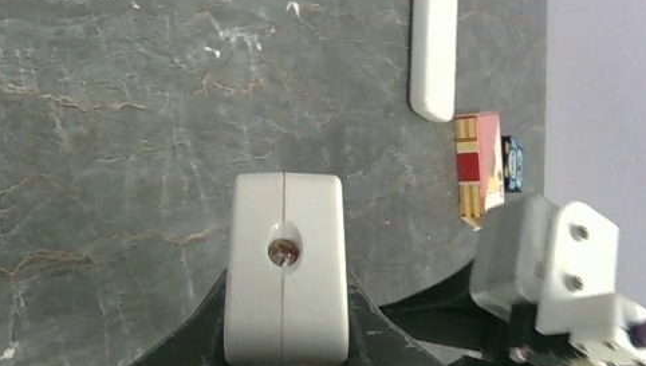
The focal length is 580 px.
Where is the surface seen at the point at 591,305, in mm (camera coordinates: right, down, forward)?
(86, 39, 188)

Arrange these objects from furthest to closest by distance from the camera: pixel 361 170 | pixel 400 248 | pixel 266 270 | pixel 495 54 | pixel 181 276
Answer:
pixel 495 54
pixel 400 248
pixel 361 170
pixel 181 276
pixel 266 270

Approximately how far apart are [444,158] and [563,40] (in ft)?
1.52

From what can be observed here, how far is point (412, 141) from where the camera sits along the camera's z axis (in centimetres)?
43.9

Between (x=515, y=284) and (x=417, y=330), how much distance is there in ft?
0.42

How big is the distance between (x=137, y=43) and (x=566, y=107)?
0.73 m

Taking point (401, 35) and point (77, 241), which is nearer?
point (77, 241)

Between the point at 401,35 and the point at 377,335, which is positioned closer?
the point at 377,335

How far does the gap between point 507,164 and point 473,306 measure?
0.34 metres

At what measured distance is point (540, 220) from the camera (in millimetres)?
206

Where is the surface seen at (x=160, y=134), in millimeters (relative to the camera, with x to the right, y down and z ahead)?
(-67, -20, 235)

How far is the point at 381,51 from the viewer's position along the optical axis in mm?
400

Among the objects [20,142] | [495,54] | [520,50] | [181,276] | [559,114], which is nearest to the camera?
[20,142]

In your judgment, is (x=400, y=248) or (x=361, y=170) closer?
(x=361, y=170)

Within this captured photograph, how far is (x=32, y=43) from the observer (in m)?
0.19

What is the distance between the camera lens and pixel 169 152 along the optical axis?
239 millimetres

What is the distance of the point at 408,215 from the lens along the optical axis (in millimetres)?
430

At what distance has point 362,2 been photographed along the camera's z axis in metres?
0.38

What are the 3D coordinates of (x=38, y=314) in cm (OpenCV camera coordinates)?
(-9.6, 4.4, 18.8)

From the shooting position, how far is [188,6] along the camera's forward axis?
0.25 m

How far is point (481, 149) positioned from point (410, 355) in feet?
1.45

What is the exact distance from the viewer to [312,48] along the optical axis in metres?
0.33

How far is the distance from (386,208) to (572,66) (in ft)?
1.84
